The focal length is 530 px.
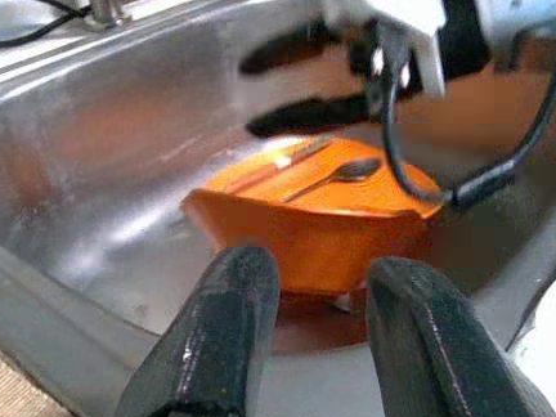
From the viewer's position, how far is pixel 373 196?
1.439ft

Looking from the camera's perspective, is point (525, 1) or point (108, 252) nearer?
point (525, 1)

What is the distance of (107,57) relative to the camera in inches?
17.23

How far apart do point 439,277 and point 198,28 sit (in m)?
0.471

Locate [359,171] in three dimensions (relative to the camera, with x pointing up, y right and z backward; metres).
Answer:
(0.032, 0.074, -0.470)

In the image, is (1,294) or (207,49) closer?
(1,294)

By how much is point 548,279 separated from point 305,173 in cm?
29.8

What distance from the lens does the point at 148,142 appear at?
49.5 centimetres

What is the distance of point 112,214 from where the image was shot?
47.3 cm

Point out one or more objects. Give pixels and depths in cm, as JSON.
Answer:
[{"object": "spoon", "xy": [359, 169], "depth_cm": 47.3}]

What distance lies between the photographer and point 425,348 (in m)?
0.069

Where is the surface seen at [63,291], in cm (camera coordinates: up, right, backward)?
(-3.3, -8.6, -20.3)

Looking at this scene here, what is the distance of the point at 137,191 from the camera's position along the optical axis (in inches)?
19.48

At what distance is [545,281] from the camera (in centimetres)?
18.2

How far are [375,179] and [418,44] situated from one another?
216 mm

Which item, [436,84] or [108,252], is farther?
[108,252]

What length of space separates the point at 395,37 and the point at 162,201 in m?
0.320

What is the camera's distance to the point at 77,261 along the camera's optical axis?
43.0 centimetres
